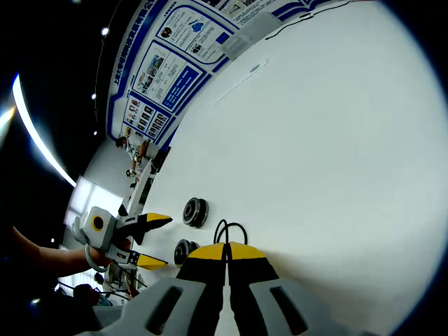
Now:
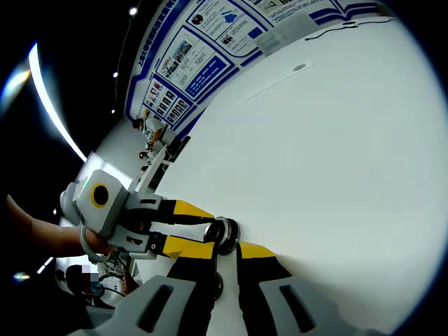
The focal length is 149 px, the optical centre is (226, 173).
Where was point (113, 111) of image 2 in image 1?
[95, 133]
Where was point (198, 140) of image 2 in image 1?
[178, 148]
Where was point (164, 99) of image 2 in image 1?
[143, 114]
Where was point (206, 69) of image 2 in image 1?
[179, 80]
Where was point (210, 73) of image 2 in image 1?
[184, 84]
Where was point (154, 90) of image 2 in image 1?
[132, 107]
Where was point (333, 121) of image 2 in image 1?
[273, 109]
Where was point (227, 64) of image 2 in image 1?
[200, 72]
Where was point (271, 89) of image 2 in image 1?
[233, 92]
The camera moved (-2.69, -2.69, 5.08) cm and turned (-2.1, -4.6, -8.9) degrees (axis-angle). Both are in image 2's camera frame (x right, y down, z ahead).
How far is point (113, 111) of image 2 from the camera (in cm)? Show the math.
In image 1: (95, 133)
Lens distortion: too large to triangulate
Depth by eye ≈ 290.1 cm
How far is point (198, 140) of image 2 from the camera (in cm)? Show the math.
In image 1: (178, 148)
Lens distortion: small
With the camera's turn undone = (178, 148) rotated by (2.1, 4.6, 8.9) degrees = (195, 137)
Disparity in x = 195 - 198 = -3 px, too small to triangulate
Depth by eye ≈ 53.7 cm
